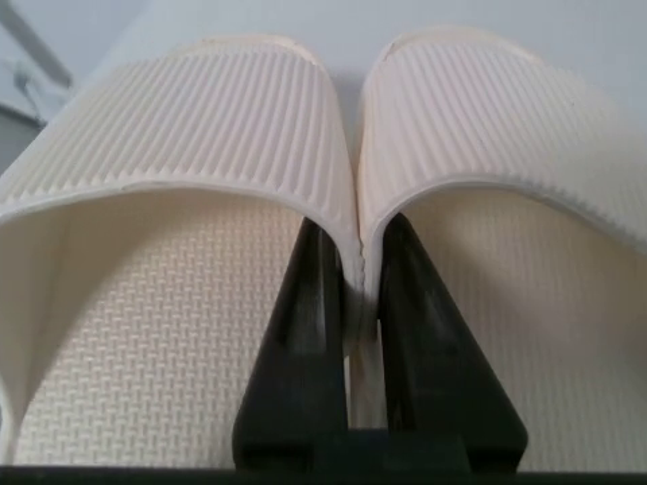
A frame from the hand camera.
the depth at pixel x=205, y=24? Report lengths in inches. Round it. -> around 22 inches
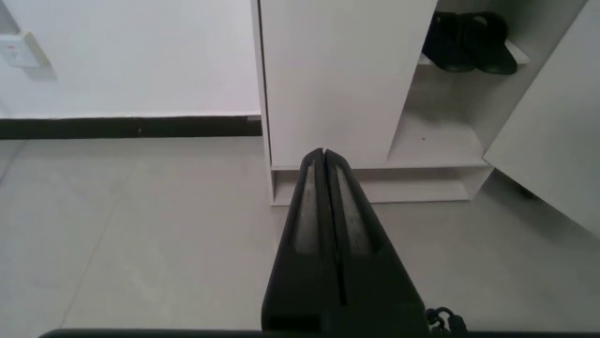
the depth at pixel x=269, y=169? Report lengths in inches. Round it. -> around 28 inches
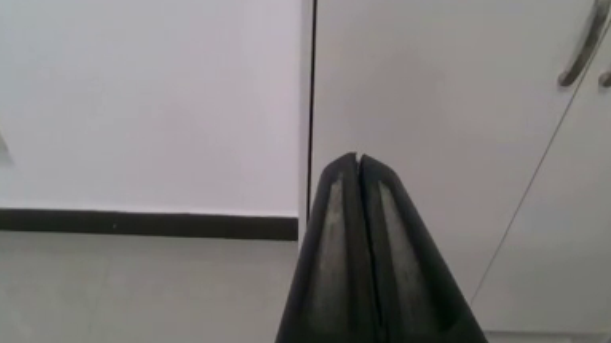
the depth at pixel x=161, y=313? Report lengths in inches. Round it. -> around 43 inches
